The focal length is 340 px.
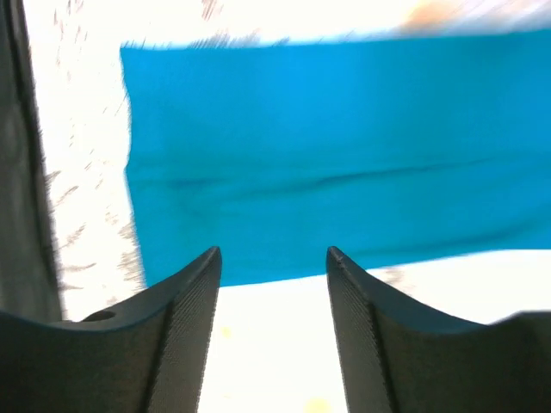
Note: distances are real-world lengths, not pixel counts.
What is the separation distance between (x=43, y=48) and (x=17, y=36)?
23 mm

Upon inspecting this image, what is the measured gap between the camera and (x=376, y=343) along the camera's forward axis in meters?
0.078

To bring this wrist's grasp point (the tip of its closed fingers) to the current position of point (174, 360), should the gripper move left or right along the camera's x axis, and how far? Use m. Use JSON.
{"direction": "left", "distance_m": 0.025}

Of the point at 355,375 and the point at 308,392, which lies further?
the point at 308,392

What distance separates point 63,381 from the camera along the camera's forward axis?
0.156 ft

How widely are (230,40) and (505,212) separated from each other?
0.962 ft

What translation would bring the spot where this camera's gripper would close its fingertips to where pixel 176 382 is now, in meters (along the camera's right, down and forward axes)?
(-0.025, 0.026, -0.062)

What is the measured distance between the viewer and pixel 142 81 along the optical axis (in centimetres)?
29.4

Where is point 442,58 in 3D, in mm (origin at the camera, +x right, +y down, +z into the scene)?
(146, -134, 295)

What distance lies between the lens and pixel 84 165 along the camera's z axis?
0.303 meters

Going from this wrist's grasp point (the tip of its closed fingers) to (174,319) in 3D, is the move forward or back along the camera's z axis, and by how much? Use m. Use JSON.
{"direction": "back", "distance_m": 0.064}

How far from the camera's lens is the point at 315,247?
1.032 feet

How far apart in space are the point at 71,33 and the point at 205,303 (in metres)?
0.293

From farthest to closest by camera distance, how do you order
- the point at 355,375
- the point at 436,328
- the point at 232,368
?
the point at 232,368
the point at 355,375
the point at 436,328

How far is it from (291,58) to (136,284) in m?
0.250

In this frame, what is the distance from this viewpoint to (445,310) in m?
0.325

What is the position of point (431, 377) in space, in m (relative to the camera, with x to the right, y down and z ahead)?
(0.025, 0.027, 0.055)

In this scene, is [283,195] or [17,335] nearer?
[17,335]

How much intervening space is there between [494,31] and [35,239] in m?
0.455

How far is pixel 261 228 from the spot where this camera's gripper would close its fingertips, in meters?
0.162

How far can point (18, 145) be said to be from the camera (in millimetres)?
300

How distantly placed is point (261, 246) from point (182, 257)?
7.4 centimetres

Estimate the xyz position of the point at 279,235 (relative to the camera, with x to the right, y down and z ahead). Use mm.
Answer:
(3, 23, 312)

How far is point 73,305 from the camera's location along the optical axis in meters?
0.319

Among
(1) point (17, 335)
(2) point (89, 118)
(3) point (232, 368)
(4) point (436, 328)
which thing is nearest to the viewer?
(1) point (17, 335)

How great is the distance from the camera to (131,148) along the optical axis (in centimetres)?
30.1

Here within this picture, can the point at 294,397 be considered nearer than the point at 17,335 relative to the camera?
No
